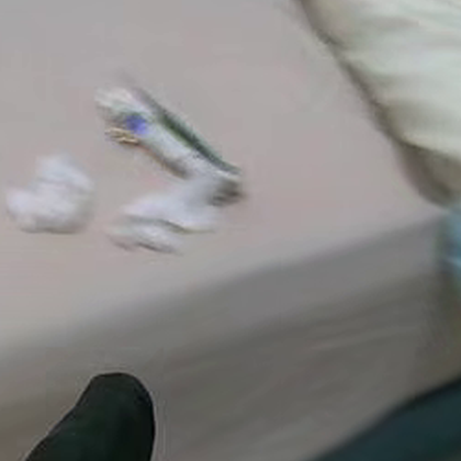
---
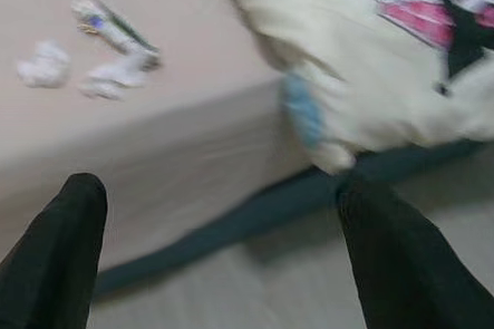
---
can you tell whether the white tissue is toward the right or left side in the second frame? Left
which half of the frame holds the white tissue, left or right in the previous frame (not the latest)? Left
